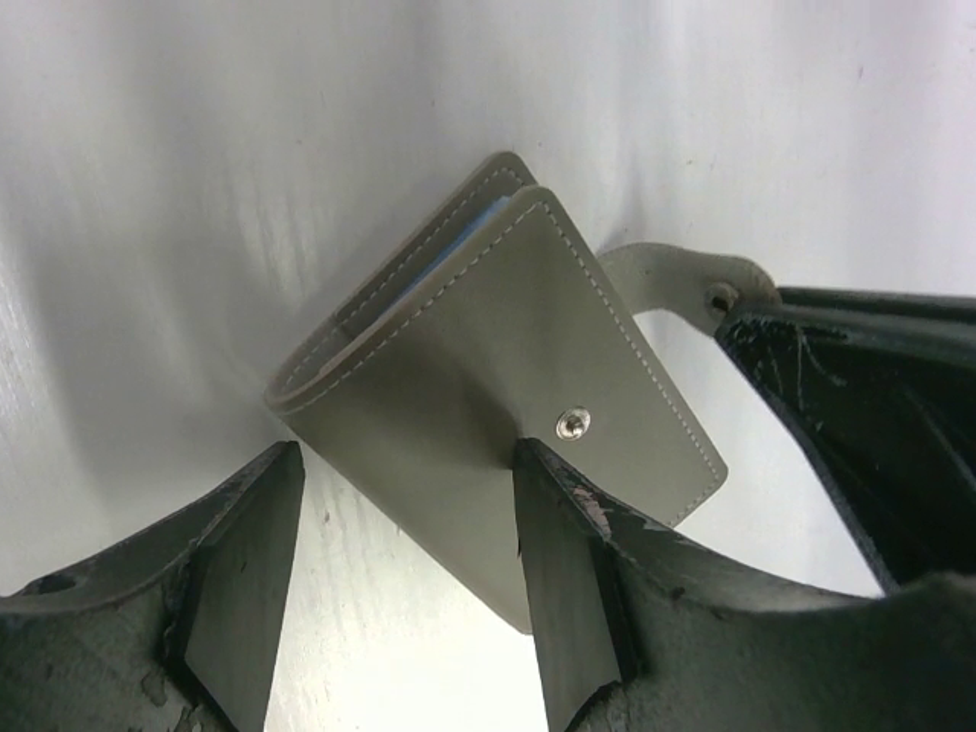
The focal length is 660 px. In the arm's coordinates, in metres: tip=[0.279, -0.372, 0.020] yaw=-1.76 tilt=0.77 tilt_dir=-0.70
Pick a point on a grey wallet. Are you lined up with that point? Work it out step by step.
Grey wallet: at (481, 351)
Where the gripper would land if lowered vertically: (404, 450)
Gap right in the image ≈ 0.012 m
Gap up in the image ≈ 0.025 m
Image right, in the arm's axes = (cos(yaw), sin(yaw)) = (cos(-1.76), sin(-1.76)) = (-0.188, -0.982)
Image up, in the arm's axes = (-sin(yaw), cos(yaw)) = (0.982, -0.188)
Move = gap right × image right + gap up × image up = 0.012 × (-0.188, -0.982) + 0.025 × (0.982, -0.188) = (0.022, -0.016) m
New position = tip + move = (0.279, -0.372) + (0.022, -0.016) = (0.301, -0.388) m
Length of the move = √(0.022² + (-0.016)²) = 0.027 m
Lined up (within 0.02 m)? 0.027 ≥ 0.02, so no
